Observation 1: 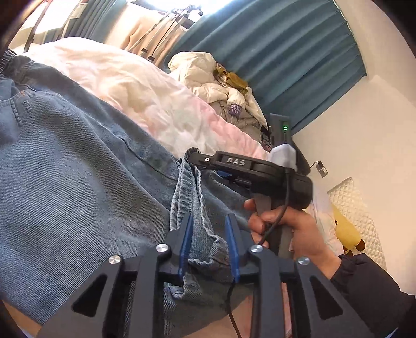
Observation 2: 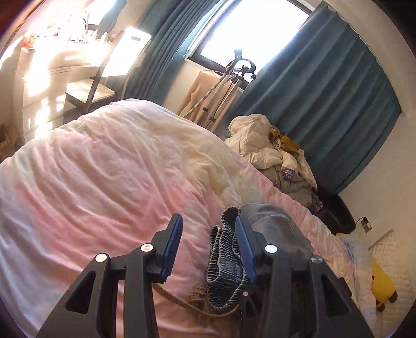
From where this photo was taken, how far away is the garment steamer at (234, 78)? 1.060 m.
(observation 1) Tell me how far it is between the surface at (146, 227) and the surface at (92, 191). That's roughly 0.062 m.
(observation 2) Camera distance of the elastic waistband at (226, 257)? It's 0.225 m away.
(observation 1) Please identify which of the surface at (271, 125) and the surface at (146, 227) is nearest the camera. The surface at (146, 227), by the look of it.
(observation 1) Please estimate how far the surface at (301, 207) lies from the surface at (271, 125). Looks like 0.110 m.
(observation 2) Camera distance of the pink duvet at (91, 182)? It's about 0.202 m away.
